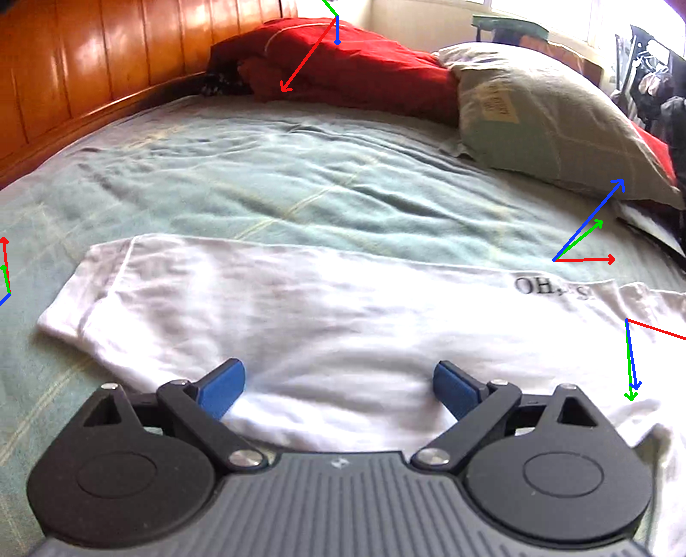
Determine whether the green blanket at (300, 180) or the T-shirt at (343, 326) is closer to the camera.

The T-shirt

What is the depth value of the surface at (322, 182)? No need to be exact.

30 cm

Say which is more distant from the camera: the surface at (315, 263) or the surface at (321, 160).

The surface at (321, 160)

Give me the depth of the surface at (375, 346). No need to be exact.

16 cm

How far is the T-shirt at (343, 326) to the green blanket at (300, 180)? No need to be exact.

19 cm

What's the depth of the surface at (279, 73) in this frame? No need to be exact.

59 cm

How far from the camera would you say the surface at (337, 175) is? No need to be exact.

31 cm

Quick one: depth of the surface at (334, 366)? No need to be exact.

15 cm

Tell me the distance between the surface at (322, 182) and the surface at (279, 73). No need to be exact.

49 cm

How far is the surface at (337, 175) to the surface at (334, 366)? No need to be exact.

23 cm

